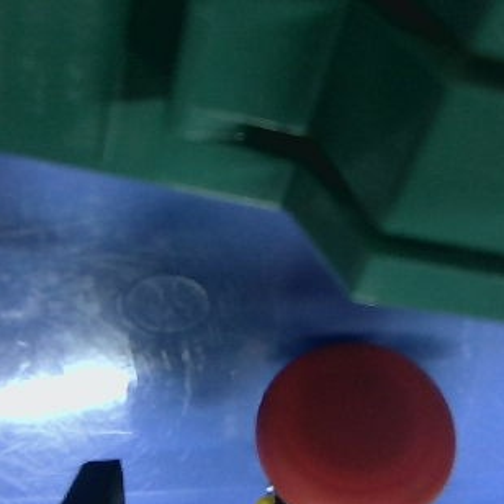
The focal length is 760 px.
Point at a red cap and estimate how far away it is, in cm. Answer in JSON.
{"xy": [357, 445], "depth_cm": 14.0}
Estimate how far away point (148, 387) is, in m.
0.166
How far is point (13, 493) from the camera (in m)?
0.191
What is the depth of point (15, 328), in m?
0.151
